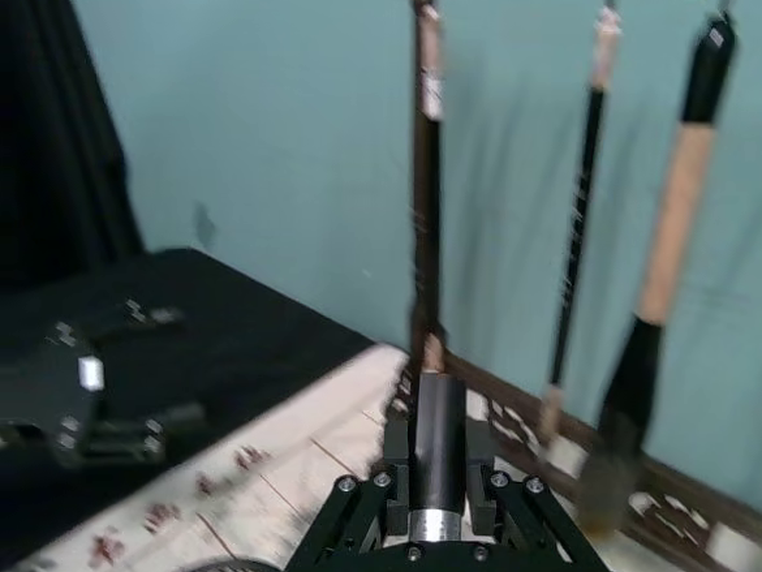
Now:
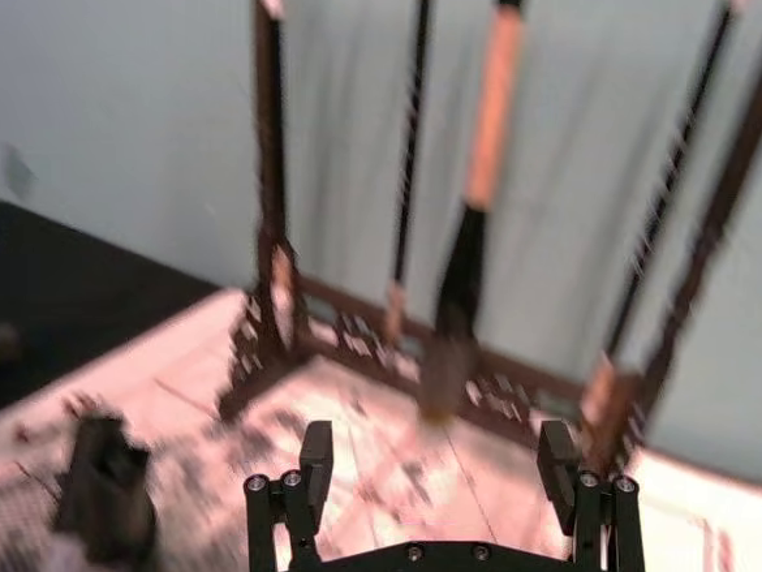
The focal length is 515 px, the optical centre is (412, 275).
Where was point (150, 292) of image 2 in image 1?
[308, 345]
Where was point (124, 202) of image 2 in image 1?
[288, 257]
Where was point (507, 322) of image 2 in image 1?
hidden
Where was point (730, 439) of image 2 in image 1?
out of view
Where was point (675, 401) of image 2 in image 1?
out of view
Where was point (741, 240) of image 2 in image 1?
out of view
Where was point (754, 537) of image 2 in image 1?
out of view
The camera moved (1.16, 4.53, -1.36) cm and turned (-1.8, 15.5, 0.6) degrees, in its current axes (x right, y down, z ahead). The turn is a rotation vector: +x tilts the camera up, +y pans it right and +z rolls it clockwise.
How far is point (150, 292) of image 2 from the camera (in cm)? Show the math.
Same point in image 1: (308, 345)
Lens distortion: small
Corrected for the turn = (308, 345) rotated by (1.8, -15.5, -0.6) degrees = (152, 337)
Disparity in y = 337 - 292 = 45 px
Pixels from centre = 337 - 275 = 62 px
Depth = (focal length * move down - pixels from centre * move ahead) / disparity = (515 * 4.53 - 62 * (-1.36)) / 45 = (2332.95 - (-84.32)) / 45 = 2417.27 / 45 = 53.7 cm
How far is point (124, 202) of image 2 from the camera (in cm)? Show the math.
Same point in image 1: (288, 257)
Lens distortion: small
Corrected for the turn = (288, 257) rotated by (1.8, -15.5, -0.6) degrees = (125, 240)
Disparity in y = 240 - 202 = 38 px
Pixels from centre = 240 - 275 = -35 px
Depth = (focal length * move down - pixels from centre * move ahead) / disparity = (515 * 4.53 - (-35) * (-1.36)) / 38 = (2332.95 - 47.6) / 38 = 2285.35 / 38 = 60.1 cm
